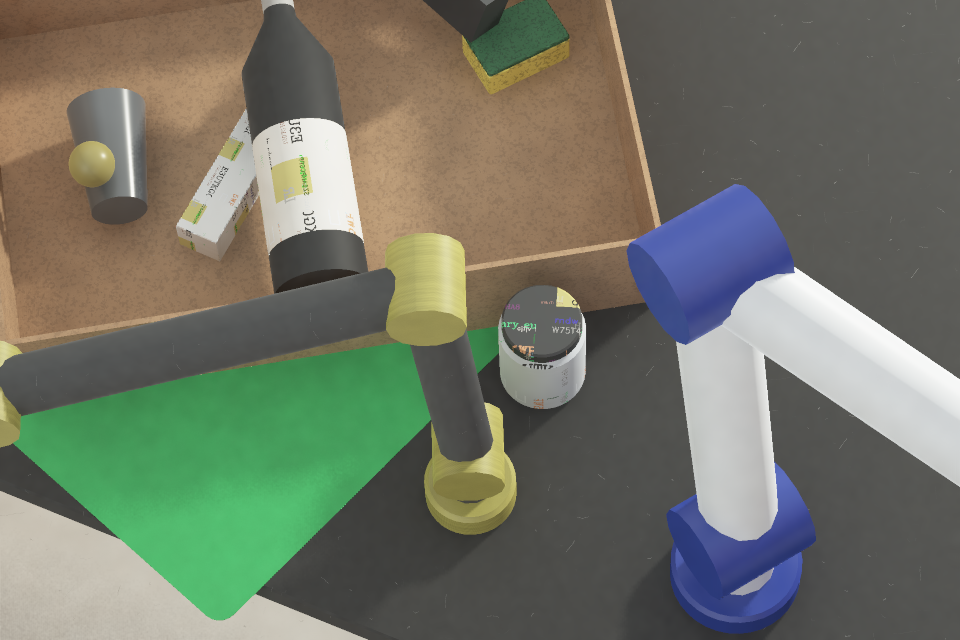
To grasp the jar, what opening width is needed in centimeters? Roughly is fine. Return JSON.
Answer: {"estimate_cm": 8}
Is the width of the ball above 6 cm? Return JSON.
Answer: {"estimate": false}
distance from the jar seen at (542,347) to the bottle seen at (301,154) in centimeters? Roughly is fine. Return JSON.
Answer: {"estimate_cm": 29}
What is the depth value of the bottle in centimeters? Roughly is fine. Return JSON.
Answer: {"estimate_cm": 281}
